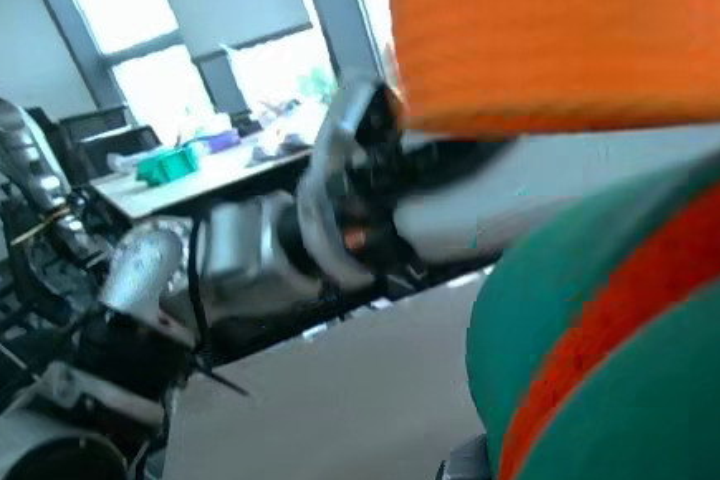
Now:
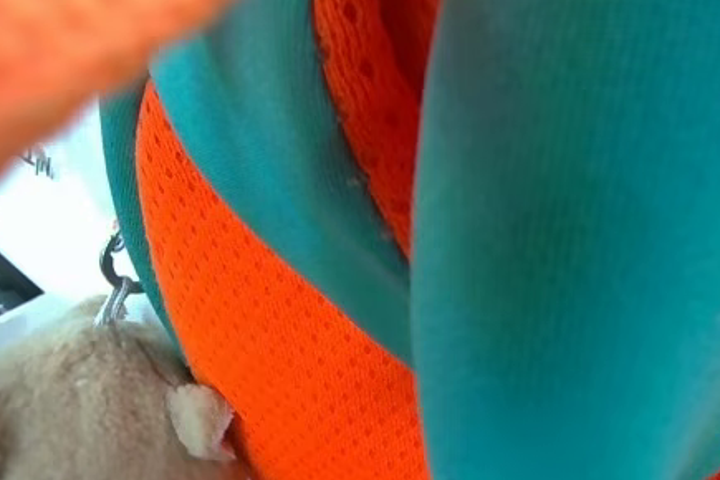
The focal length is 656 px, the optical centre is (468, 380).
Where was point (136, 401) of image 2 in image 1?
out of view
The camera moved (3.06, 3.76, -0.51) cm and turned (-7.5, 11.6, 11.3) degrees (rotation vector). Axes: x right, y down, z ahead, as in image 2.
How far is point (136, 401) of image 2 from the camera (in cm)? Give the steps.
Same point in image 1: out of view, so can't triangulate
Estimated depth: about 12.7 cm
